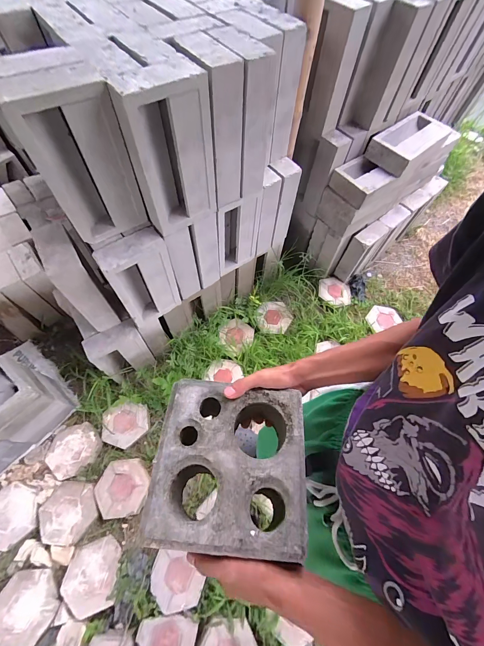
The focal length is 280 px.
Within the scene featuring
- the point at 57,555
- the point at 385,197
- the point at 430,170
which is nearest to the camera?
the point at 57,555

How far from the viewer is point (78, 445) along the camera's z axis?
1.285m

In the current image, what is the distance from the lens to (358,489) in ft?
1.059

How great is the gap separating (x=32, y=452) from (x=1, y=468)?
0.108 m

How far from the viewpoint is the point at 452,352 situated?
238 millimetres

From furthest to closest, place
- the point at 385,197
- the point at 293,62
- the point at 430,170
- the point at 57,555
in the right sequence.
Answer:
the point at 430,170, the point at 385,197, the point at 57,555, the point at 293,62

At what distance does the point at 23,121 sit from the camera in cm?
51.1

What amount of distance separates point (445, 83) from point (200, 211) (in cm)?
164.7

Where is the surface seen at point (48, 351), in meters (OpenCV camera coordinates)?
(-0.956, 0.126, 1.446)

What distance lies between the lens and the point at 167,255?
3.058 ft

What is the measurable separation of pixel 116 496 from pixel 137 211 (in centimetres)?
111.5

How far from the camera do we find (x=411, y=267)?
1827 mm

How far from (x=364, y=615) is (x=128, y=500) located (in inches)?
45.17

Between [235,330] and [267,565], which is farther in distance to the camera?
[235,330]

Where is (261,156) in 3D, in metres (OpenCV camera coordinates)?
(0.066, -0.574, 0.918)

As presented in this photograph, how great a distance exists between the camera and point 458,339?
9.15 inches

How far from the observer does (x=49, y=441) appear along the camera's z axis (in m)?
1.314

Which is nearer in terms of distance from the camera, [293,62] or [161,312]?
[293,62]

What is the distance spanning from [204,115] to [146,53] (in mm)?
170

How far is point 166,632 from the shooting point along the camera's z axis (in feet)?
3.575

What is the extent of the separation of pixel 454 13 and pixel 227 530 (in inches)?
73.25

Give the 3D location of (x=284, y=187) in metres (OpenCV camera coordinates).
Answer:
(0.169, -0.545, 1.078)

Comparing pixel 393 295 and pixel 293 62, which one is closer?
pixel 293 62
